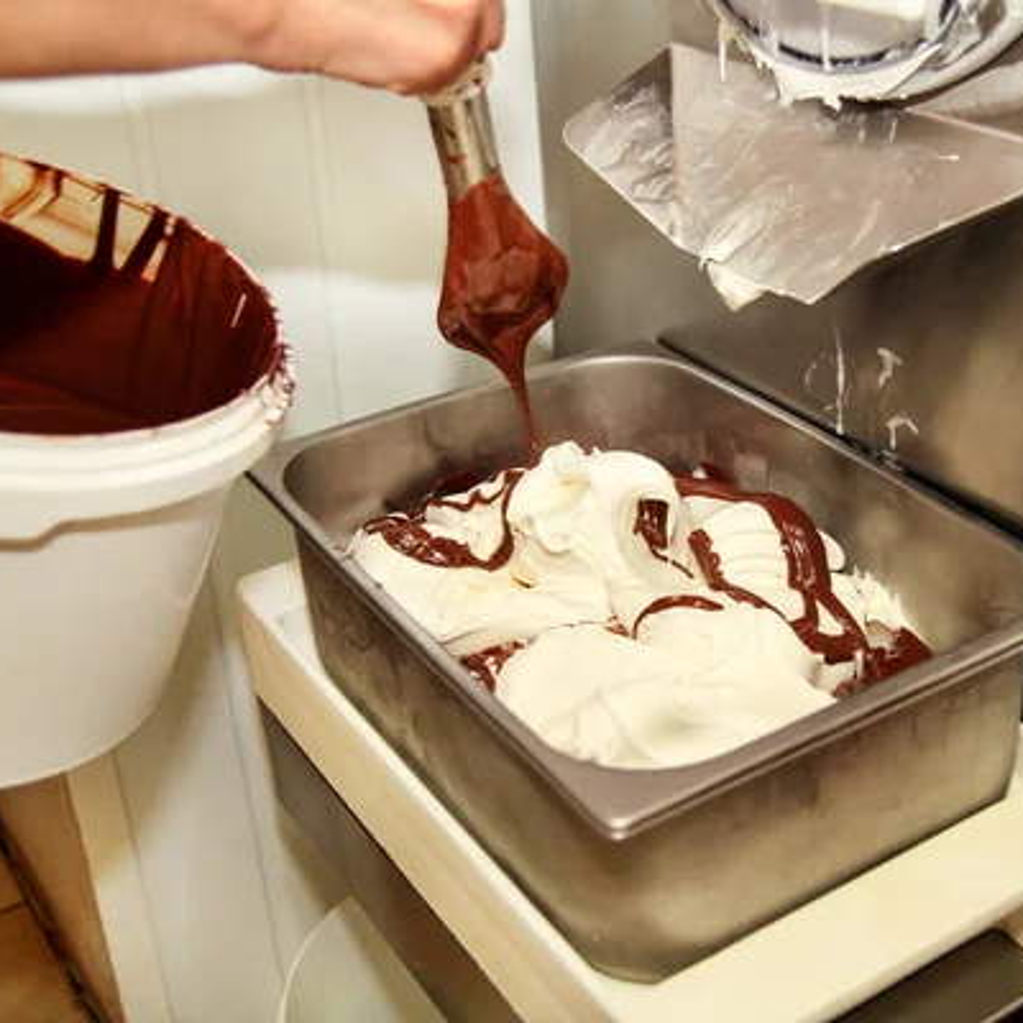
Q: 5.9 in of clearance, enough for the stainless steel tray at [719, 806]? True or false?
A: false
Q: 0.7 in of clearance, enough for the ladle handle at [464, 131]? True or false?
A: false
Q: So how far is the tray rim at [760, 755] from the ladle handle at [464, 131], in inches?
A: My estimate is 16 in.
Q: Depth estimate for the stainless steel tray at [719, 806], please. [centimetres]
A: The stainless steel tray at [719, 806] sits about 104 cm away.
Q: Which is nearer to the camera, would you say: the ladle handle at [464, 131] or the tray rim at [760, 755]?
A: Pretty sure it's the tray rim.
